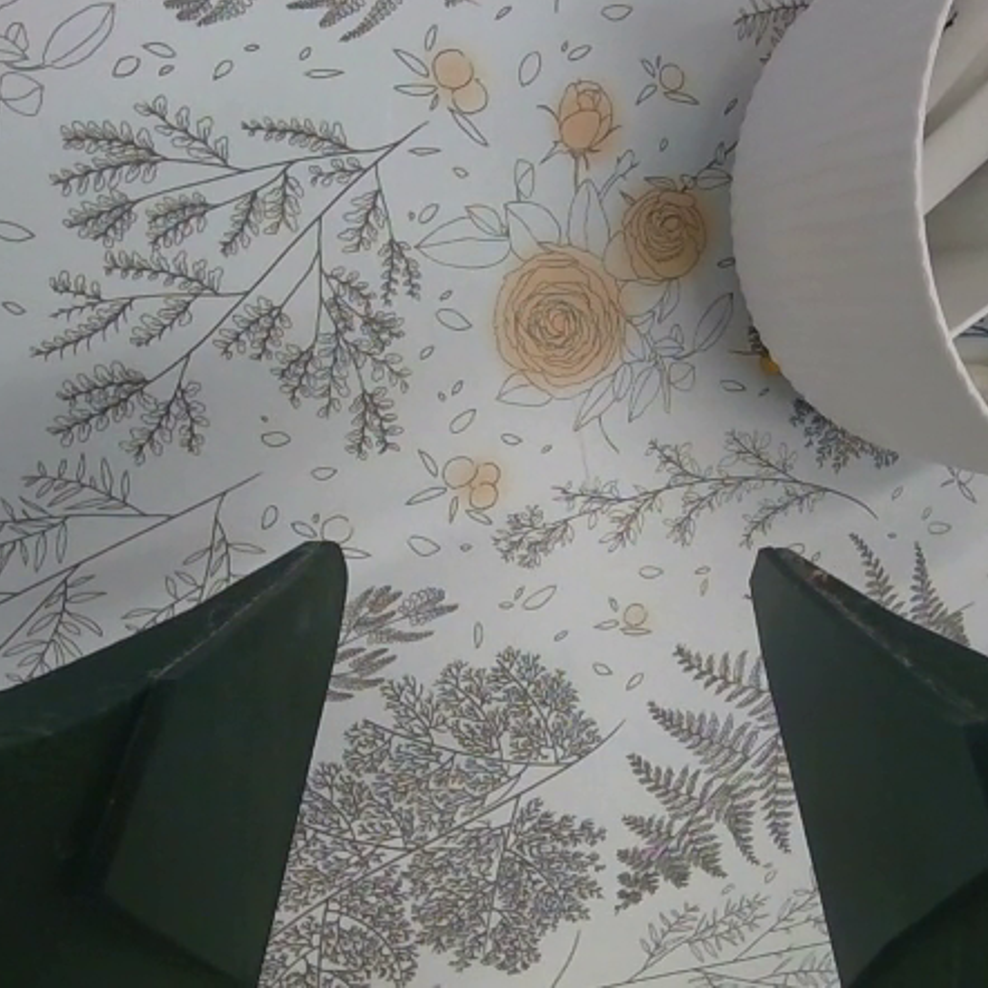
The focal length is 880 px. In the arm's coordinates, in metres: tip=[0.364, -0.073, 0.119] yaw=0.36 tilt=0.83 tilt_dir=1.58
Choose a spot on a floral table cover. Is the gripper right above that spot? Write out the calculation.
Floral table cover: at (282, 229)
Spot straight below the gripper: (425, 488)
Offset right in the picture ≈ -0.036 m
Offset up in the picture ≈ 0.068 m
Picture right, in the arm's axes = (cos(yaw), sin(yaw)) = (cos(0.36), sin(0.36)) = (0.936, 0.352)
Picture up, in the arm's axes = (-sin(yaw), cos(yaw)) = (-0.352, 0.936)
Move = offset right × picture right + offset up × picture up = -0.036 × (0.936, 0.352) + 0.068 × (-0.352, 0.936) = (-0.058, 0.051) m
Goal = tip + move = (0.364, -0.073) + (-0.058, 0.051) = (0.306, -0.022) m
Length of the move = √((-0.058)² + 0.051²) = 0.077 m
Lined up (within 0.02 m)? 0.077 ≥ 0.02, so no
